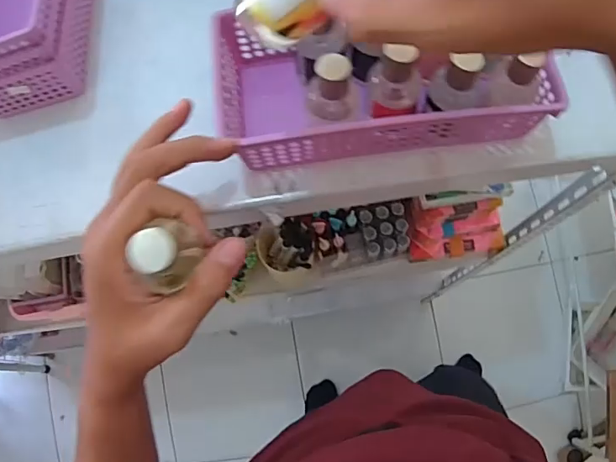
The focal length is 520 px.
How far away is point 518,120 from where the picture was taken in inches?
14.03

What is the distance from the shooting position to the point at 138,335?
26.7 cm

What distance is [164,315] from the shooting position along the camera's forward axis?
0.871ft

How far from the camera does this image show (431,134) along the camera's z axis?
0.37m

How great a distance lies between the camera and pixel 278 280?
2.715 feet

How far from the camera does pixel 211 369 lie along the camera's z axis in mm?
1387

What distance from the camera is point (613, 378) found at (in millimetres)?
841

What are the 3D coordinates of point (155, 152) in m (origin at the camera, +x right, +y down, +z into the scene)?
(-0.086, -0.045, 0.283)

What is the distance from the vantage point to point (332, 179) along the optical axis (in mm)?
396

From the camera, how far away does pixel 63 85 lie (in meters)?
0.40
